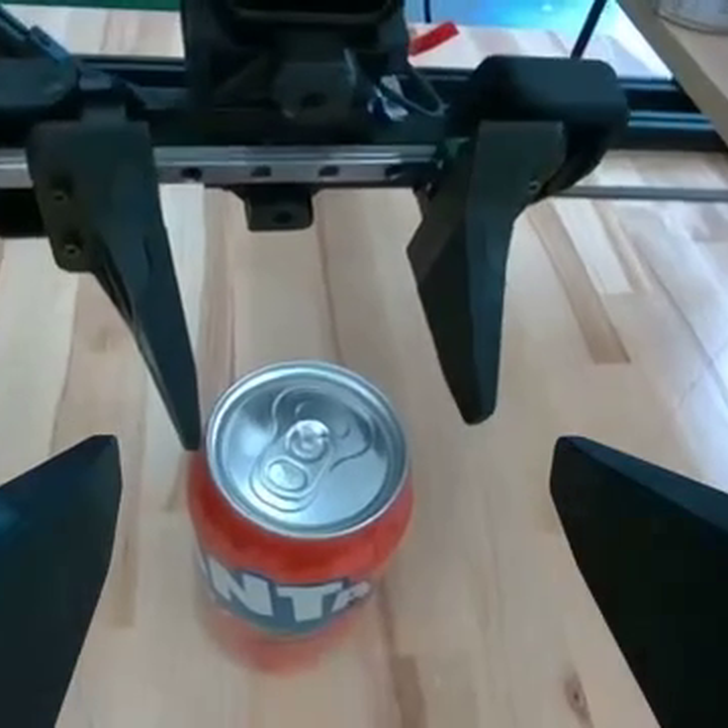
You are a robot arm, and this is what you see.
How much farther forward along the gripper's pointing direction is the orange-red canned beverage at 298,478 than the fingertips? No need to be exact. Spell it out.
Five centimetres.
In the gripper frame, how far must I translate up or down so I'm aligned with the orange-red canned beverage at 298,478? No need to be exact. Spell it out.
Three centimetres down.
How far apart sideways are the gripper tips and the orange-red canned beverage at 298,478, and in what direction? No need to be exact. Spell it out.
One centimetre to the left.
